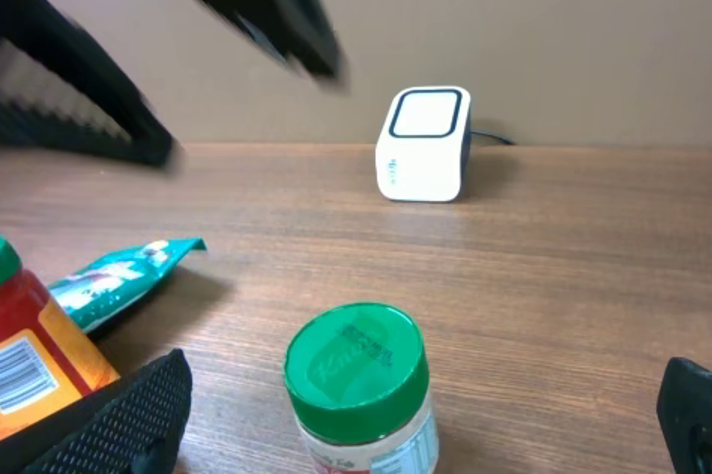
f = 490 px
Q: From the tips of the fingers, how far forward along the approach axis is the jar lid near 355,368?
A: 9 centimetres
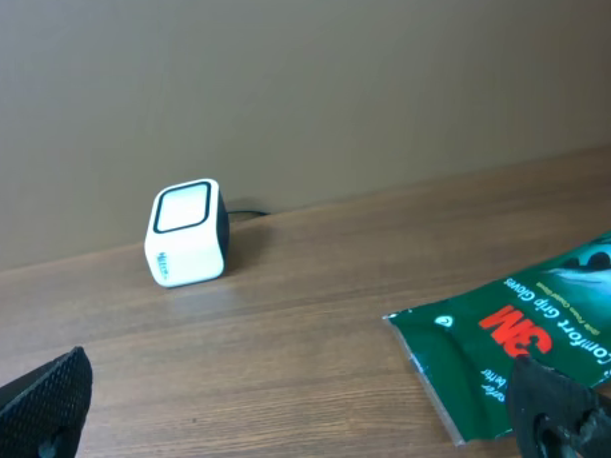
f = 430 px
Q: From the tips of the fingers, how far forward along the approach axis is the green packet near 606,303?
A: 18 centimetres
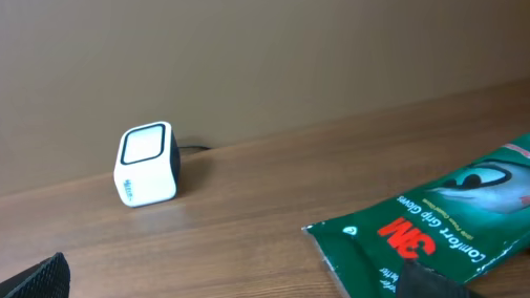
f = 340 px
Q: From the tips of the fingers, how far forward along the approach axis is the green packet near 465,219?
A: 18 centimetres
